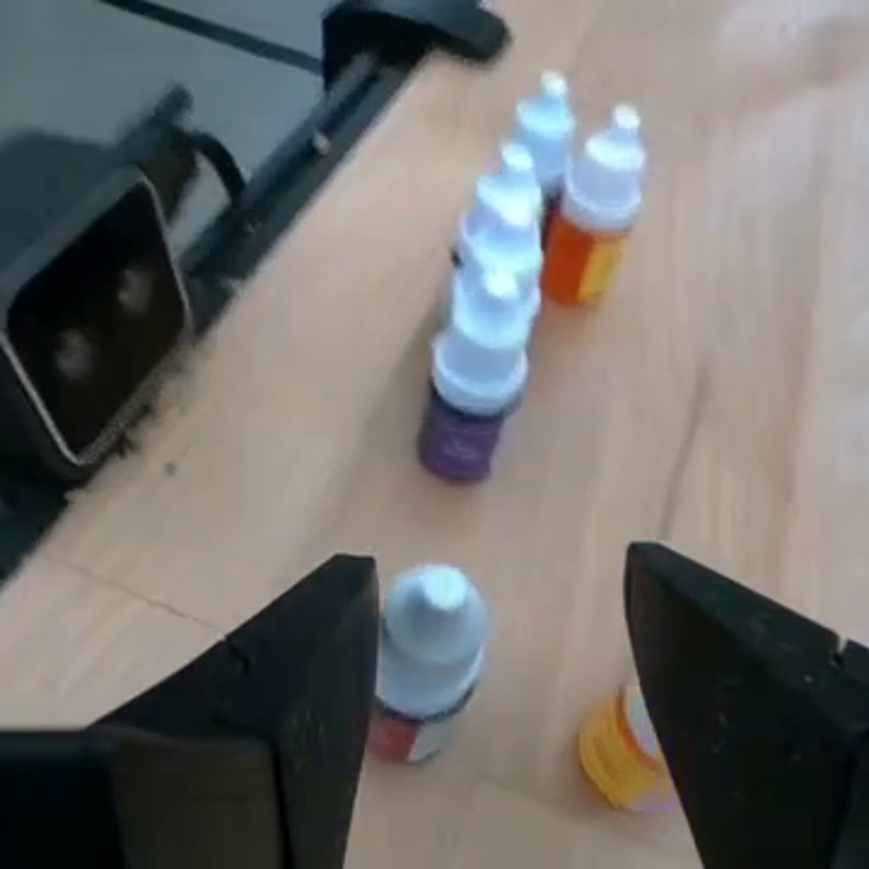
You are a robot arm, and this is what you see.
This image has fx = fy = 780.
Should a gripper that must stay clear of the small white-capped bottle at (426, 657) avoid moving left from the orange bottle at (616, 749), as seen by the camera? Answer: yes
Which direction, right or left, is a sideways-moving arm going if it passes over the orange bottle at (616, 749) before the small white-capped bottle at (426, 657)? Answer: left
